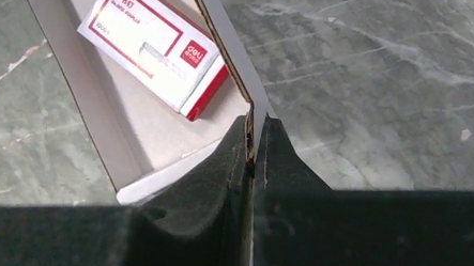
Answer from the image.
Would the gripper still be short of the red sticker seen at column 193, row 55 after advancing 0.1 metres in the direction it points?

no

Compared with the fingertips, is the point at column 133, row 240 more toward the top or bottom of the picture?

The point at column 133, row 240 is closer to the bottom edge than the fingertips.

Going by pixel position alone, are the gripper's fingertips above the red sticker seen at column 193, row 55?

No.

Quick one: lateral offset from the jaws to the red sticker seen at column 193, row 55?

The horizontal offset in the image from the tool tip to the red sticker seen at column 193, row 55 is 3.4 centimetres to the left.

